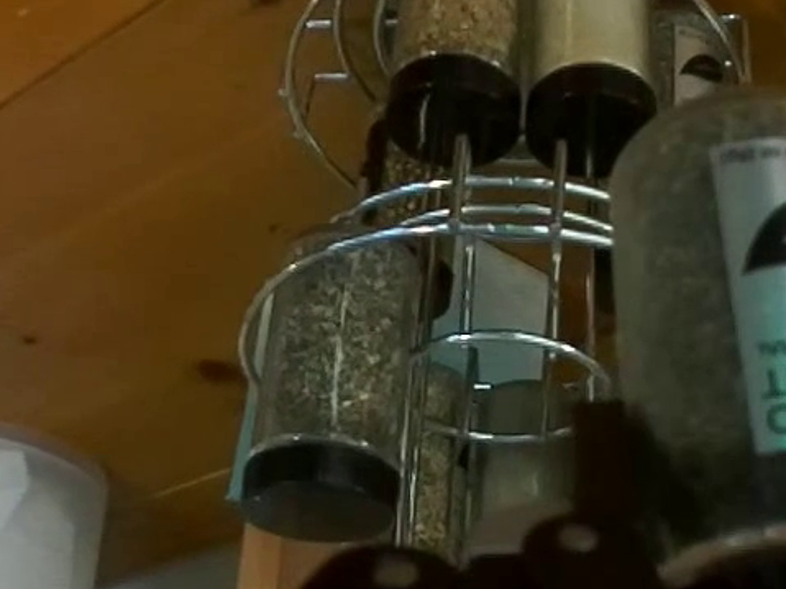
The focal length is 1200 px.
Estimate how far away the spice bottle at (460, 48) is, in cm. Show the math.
Physical span ≈ 4.0 cm
Edges: (393, 48), (516, 48)
Apparent span = 516 - 393 = 123 px
Distance = focal length * physical span / apparent span = 1200 * 4.0 / 123 = 39.0 cm
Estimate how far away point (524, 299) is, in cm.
39.8
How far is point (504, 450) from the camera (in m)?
0.428
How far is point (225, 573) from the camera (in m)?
0.947
